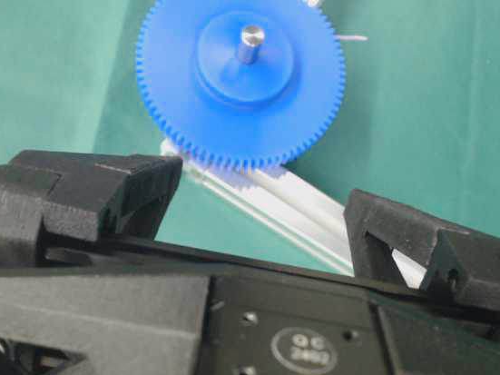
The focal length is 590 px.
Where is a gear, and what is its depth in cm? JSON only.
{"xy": [248, 109], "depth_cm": 32.2}
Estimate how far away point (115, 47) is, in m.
0.358
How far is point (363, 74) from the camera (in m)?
0.381
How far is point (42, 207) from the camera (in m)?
0.115
